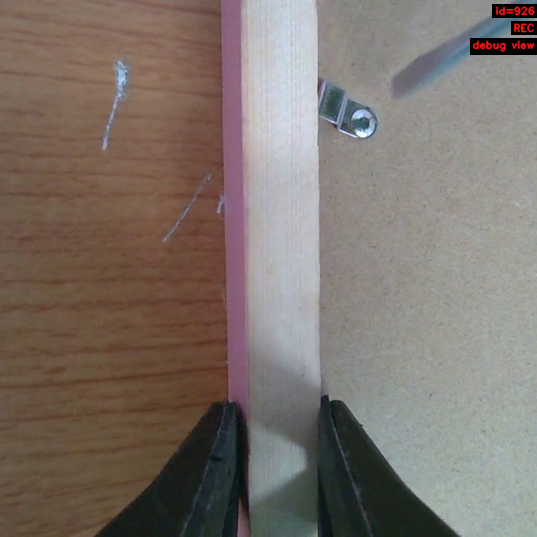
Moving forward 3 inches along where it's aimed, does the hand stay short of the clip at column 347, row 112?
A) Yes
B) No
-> B) No
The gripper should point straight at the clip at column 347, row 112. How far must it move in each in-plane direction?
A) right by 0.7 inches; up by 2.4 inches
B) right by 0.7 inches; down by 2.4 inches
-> A) right by 0.7 inches; up by 2.4 inches
